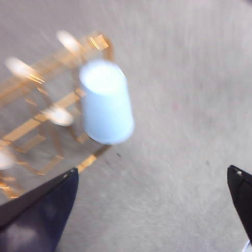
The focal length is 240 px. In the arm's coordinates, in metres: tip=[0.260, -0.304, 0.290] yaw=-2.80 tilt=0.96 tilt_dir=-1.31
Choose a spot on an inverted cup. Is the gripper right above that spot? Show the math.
Inverted cup: at (106, 101)
Where the gripper would land: (132, 247)
Gap right in the picture ≈ -0.049 m
Gap up in the picture ≈ 0.157 m
Picture right, in the arm's axes = (cos(yaw), sin(yaw)) = (cos(-2.80), sin(-2.80)) = (-0.942, -0.335)
Picture up, in the arm's axes = (-sin(yaw), cos(yaw)) = (0.335, -0.942)
Move = gap right * picture right + gap up * picture up = -0.049 * (-0.942, -0.335) + 0.157 * (0.335, -0.942) = (0.099, -0.131) m
Target = tip + move = (0.260, -0.304) + (0.099, -0.131) = (0.359, -0.435) m
Length of the move = sqrt(0.099^2 + (-0.131)^2) = 0.164 m
Lined up (within 0.02 m)? 0.164 >= 0.02, so no
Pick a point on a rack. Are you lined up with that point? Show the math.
Rack: at (34, 126)
Where the gripper would land: (132, 247)
Gap right in the picture ≈ -0.187 m
Gap up in the picture ≈ 0.193 m
Picture right, in the arm's axes = (cos(yaw), sin(yaw)) = (cos(-2.80), sin(-2.80)) = (-0.942, -0.335)
Picture up, in the arm's axes = (-sin(yaw), cos(yaw)) = (0.335, -0.942)
Move = gap right * picture right + gap up * picture up = -0.187 * (-0.942, -0.335) + 0.193 * (0.335, -0.942) = (0.241, -0.119) m
Target = tip + move = (0.260, -0.304) + (0.241, -0.119) = (0.501, -0.423) m
Length of the move = sqrt(0.241^2 + (-0.119)^2) = 0.269 m
Lined up (within 0.02 m)? 0.269 >= 0.02, so no
